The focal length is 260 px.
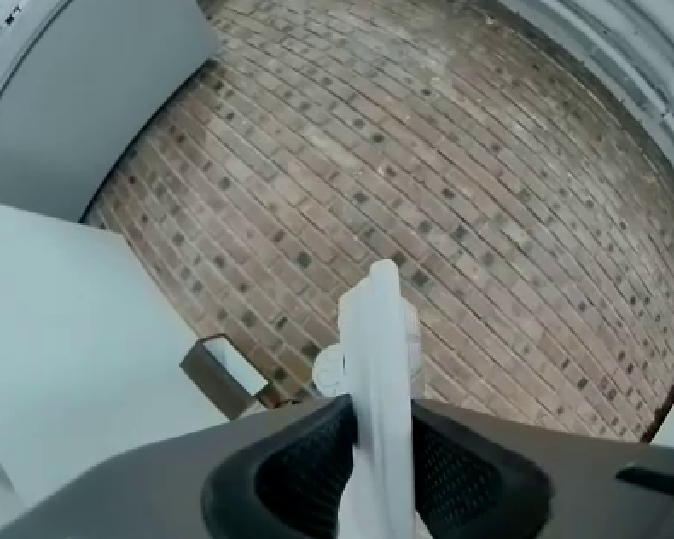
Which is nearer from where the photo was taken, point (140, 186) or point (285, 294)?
point (285, 294)

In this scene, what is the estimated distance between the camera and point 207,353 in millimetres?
587

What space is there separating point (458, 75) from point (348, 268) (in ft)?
2.48

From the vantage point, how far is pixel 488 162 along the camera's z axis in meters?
0.66

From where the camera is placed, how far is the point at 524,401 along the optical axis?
602mm

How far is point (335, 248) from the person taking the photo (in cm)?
71.4

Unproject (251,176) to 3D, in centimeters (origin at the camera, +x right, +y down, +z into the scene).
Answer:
(-26.7, -28.5, 76.5)

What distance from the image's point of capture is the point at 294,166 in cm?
74.8

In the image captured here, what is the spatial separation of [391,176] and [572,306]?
0.69 meters

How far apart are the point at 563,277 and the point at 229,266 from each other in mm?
1017

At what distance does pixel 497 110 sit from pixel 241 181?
860mm

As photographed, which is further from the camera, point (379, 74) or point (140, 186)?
point (140, 186)

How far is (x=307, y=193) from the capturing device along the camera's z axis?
0.74m

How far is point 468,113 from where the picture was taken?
0.68m

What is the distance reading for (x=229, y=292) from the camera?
750 millimetres

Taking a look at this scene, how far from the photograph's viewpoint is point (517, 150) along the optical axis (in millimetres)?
652

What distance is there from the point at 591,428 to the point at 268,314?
45.22 inches

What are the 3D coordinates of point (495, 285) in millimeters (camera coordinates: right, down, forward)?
(444, 46, 641)

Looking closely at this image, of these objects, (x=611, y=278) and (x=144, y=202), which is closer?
(x=611, y=278)

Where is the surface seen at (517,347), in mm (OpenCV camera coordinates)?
(516, 229, 619)

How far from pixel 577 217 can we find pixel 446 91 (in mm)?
600
